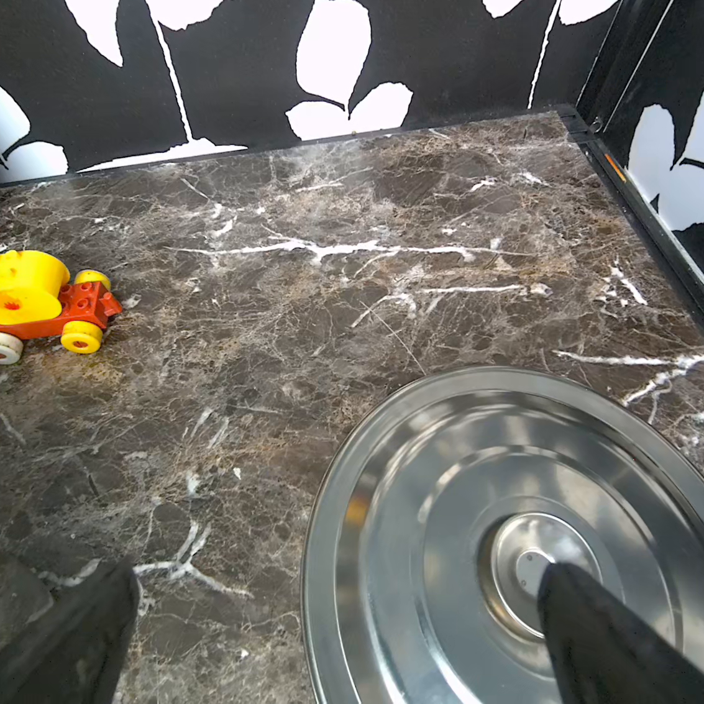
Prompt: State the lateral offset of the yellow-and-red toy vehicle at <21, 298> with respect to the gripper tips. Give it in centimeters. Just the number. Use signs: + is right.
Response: -22.5

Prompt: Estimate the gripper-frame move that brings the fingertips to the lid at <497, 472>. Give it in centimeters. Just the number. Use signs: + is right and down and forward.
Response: 10.1, 9.7, 13.7

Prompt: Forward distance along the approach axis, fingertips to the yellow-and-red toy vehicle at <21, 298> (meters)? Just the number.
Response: 0.216

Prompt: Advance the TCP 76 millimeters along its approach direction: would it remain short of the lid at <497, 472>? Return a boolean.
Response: true

